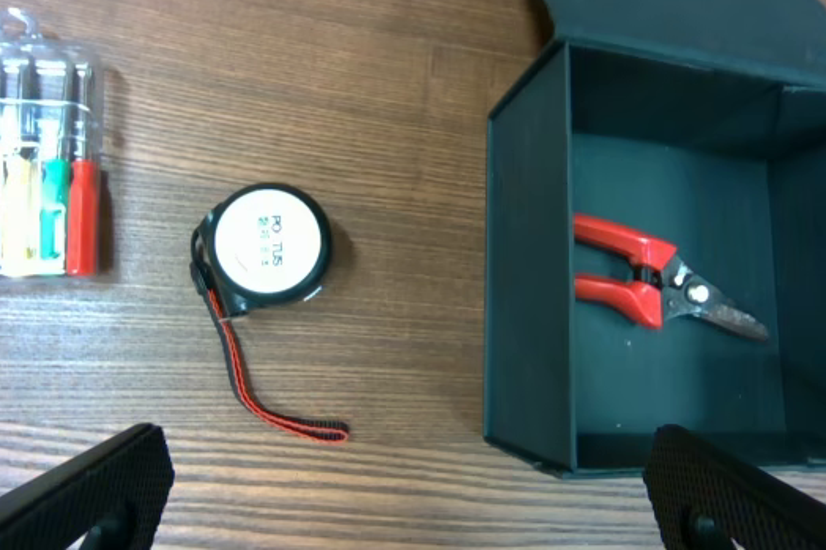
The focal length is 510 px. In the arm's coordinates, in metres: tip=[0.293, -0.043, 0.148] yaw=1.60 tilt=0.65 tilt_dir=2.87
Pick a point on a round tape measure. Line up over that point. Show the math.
Round tape measure: pixel (268, 245)
Spot straight below the gripper: (336, 386)
Gap right in the image ≈ -0.034 m
Gap up in the image ≈ 0.061 m
Image right, in the arm's axes = (cos(yaw), sin(yaw)) = (cos(1.60), sin(1.60)) = (-0.029, 1.000)
Image up, in the arm's axes = (-sin(yaw), cos(yaw)) = (-1.000, -0.029)
Move = gap right * image right + gap up * image up = -0.034 * (-0.029, 1.000) + 0.061 * (-1.000, -0.029) = (-0.060, -0.036) m
New position = tip + move = (0.293, -0.043) + (-0.060, -0.036) = (0.233, -0.079) m
Distance to move = sqrt((-0.060)^2 + (-0.036)^2) = 0.070 m
Lined up before the move (within 0.02 m)? 0.070 >= 0.02, so no
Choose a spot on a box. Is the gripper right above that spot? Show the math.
Box: pixel (528, 267)
Spot straight below the gripper: (336, 386)
Gap right in the image ≈ 0.082 m
Gap up in the image ≈ 0.057 m
Image right, in the arm's axes = (cos(yaw), sin(yaw)) = (cos(1.60), sin(1.60)) = (-0.029, 1.000)
Image up, in the arm's axes = (-sin(yaw), cos(yaw)) = (-1.000, -0.029)
Move = gap right * image right + gap up * image up = 0.082 * (-0.029, 1.000) + 0.057 * (-1.000, -0.029) = (-0.059, 0.080) m
New position = tip + move = (0.293, -0.043) + (-0.059, 0.080) = (0.234, 0.037) m
Distance to move = sqrt((-0.059)^2 + 0.080^2) = 0.099 m
Lined up (within 0.02 m)? 0.099 >= 0.02, so no
